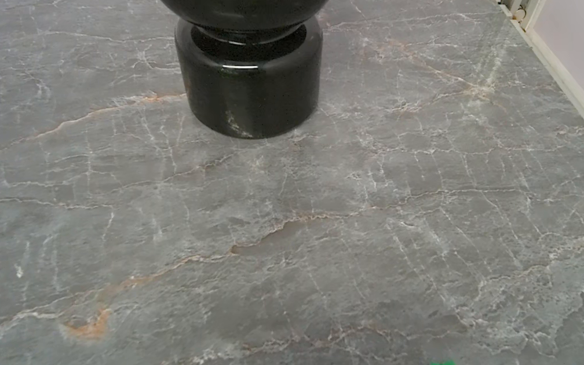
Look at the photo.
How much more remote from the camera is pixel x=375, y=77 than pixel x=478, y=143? Roughly 4.2 cm.
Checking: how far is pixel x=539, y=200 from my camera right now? Roughly 22.3 cm.
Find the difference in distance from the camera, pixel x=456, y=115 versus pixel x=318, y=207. Roughly 4.9 cm.
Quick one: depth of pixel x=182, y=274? Roughly 19.3 cm.
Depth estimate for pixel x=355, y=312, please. Roughly 18.1 cm.
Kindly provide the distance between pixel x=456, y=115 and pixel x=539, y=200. Roughly 7.6 cm.
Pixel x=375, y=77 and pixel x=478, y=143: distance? Roughly 8.8 cm.
